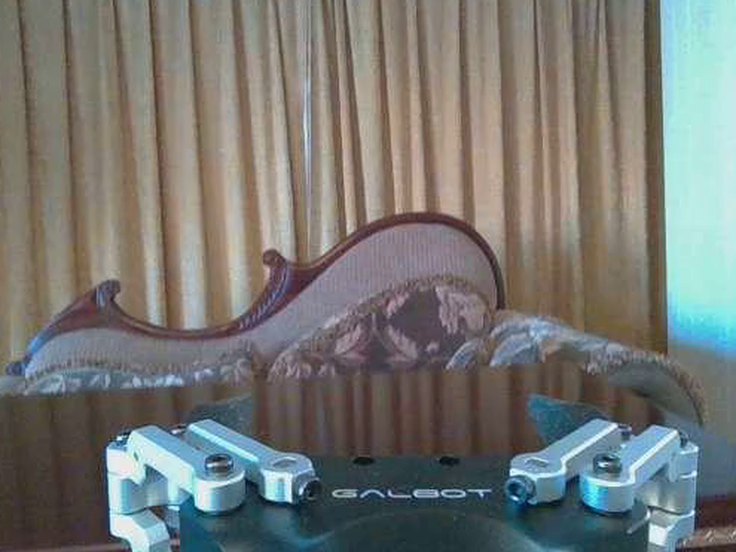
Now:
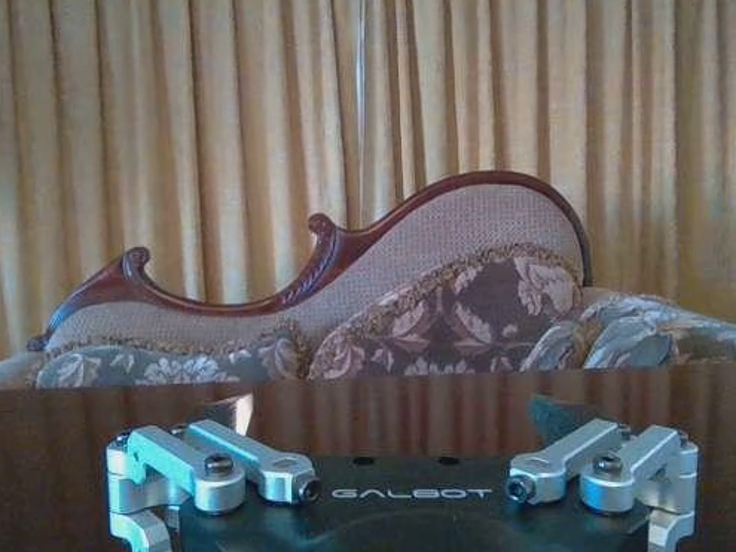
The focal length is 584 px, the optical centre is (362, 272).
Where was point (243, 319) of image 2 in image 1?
[205, 342]
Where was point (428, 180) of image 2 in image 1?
[368, 218]
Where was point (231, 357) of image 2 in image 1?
[196, 376]
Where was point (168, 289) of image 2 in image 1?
[137, 317]
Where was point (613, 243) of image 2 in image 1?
[529, 270]
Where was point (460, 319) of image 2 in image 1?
[391, 338]
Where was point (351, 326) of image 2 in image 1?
[300, 346]
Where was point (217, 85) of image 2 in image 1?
[179, 133]
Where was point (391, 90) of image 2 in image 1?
[335, 138]
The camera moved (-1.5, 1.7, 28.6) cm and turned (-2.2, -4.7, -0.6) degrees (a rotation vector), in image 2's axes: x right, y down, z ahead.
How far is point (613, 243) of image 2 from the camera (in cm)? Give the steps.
Match in image 1: (529, 270)
Lens distortion: small
Corrected for the turn = (529, 270) rotated by (2.2, 4.7, 0.6) degrees = (582, 249)
Shift in x = 582 - 613 = -31 px
Pixels from centre = 582 - 362 = 220 px
Depth = (focal length * move right - pixels from centre * move ahead) / shift = (584 * (-1.5) - 220 * 28.6) / (-31) = (-876 - 6292) / (-31) = -7168 / (-31) = 231.2 cm
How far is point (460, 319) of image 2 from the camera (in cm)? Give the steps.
Match in image 1: (391, 338)
Lens distortion: small
Corrected for the turn = (391, 338) rotated by (2.2, 4.7, 0.6) degrees = (439, 316)
Shift in x = 439 - 460 = -21 px
Pixels from centre = 439 - 362 = 77 px
Depth = (focal length * move right - pixels from centre * move ahead) / shift = (584 * (-1.5) - 77 * 28.6) / (-21) = (-876 - 2202.2) / (-21) = -3078.2 / (-21) = 146.6 cm
